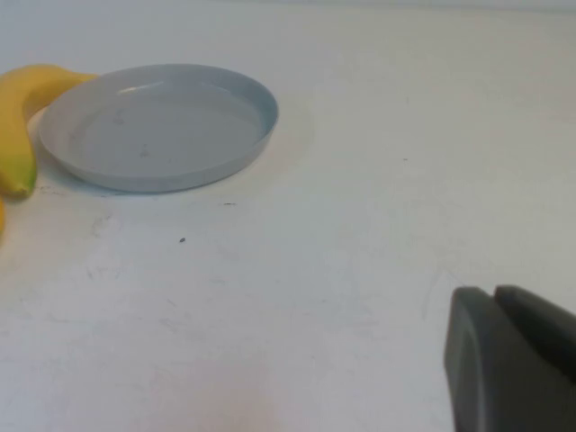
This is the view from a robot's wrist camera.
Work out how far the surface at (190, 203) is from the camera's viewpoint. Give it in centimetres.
37.9

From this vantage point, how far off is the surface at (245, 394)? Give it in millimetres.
260

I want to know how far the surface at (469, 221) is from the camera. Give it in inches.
14.5

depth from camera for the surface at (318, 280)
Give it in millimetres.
322

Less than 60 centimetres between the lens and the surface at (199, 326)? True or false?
true

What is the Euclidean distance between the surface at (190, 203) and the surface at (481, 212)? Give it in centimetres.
20.1

